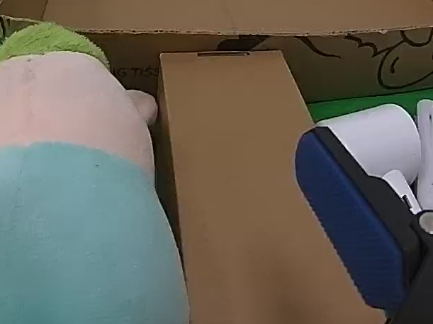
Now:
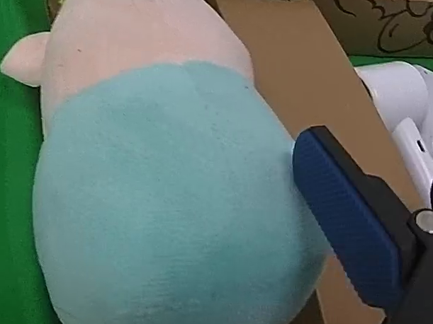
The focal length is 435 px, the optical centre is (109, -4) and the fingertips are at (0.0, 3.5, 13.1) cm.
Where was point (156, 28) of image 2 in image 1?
[16, 111]
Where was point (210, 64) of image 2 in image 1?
[56, 144]
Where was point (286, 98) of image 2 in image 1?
[217, 166]
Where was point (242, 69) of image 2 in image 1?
[111, 144]
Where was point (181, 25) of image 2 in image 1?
[43, 106]
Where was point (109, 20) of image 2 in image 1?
out of view
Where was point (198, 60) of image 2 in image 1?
[43, 141]
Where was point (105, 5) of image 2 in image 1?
out of view
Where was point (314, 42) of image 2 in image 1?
[272, 97]
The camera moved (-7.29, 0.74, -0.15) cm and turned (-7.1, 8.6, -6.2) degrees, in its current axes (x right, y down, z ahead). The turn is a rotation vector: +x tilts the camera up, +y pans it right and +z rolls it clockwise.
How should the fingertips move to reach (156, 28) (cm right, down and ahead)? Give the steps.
Match in image 1: (16, 111)
Lens distortion: small
With the camera's turn undone = (16, 111) rotated by (7.1, -8.6, 6.2) degrees = (-61, 44)
Disparity in x = -61 − 156 = -217 px
Pixels from centre = -61 − 109 = -170 px
Depth = (focal length × move right − pixels from centre × move ahead) / disparity = (435 × (-7.29) − (-170) × (-0.15)) / (-217) = (-3171.15 − 25.5) / (-217) = -3196.65 / (-217) = 14.7 cm
Right of the camera = (x − centre x) × depth / focal length = (156 − 109) × 14.7 / 435 = 1.6 cm
Down from the camera = (y − centre y) × depth / focal length = (28 − (-4)) × 14.7 / 435 = 1.1 cm
From the fingertips = (right, down, depth) − fingertips = (1.6, 1.1, 14.7) − (0.0, 3.5, 13.1) = (1.6, -2.4, 1.6) cm
Between the fingers? no
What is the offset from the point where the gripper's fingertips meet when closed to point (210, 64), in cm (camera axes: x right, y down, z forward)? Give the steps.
Match in image 1: (56, 144)
Lens distortion: small
With the camera's turn undone = (56, 144) rotated by (7.1, -8.6, 6.2) degrees = (-22, 80)
Disparity in x = -22 − 210 = -232 px
Pixels from centre = -22 − 109 = -131 px
Depth = (focal length × move right − pixels from centre × move ahead) / disparity = (435 × (-7.29) − (-131) × (-0.15)) / (-232) = (-3171.15 − 19.65) / (-232) = -3190.8 / (-232) = 13.8 cm
Right of the camera = (x − centre x) × depth / focal length = (210 − 109) × 13.8 / 435 = 3.2 cm
Down from the camera = (y − centre y) × depth / focal length = (64 − (-4)) × 13.8 / 435 = 2.2 cm
From the fingertips = (right, down, depth) − fingertips = (3.2, 2.2, 13.8) − (0.0, 3.5, 13.1) = (3.2, -1.3, 0.7) cm
Between the fingers? maybe
